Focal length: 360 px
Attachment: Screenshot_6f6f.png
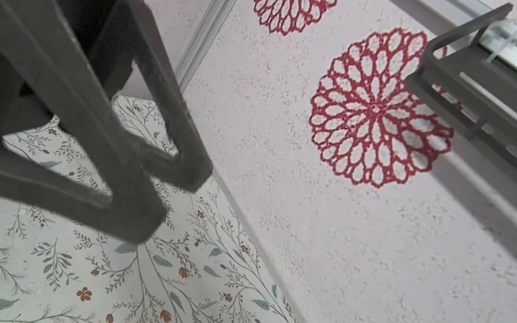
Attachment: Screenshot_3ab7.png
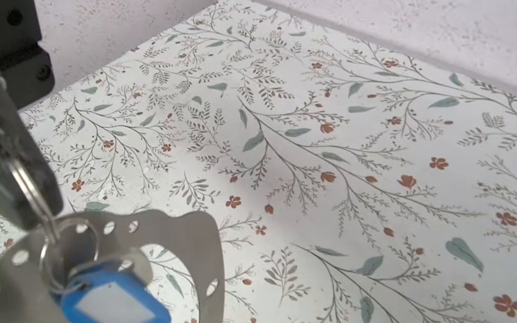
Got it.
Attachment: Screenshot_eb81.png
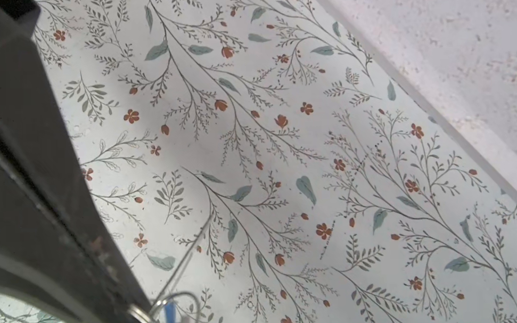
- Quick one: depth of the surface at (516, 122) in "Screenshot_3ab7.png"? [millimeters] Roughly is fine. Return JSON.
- {"estimate_mm": 460}
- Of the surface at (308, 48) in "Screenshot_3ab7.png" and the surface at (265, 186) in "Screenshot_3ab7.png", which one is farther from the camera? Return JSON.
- {"estimate": "surface at (308, 48) in \"Screenshot_3ab7.png\""}
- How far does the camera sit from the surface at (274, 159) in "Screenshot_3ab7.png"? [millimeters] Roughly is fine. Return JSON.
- {"estimate_mm": 441}
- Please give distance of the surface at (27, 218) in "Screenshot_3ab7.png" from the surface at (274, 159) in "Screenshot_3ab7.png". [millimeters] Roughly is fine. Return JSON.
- {"estimate_mm": 372}
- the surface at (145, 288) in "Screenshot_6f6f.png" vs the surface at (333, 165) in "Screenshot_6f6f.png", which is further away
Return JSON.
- {"estimate": "surface at (333, 165) in \"Screenshot_6f6f.png\""}
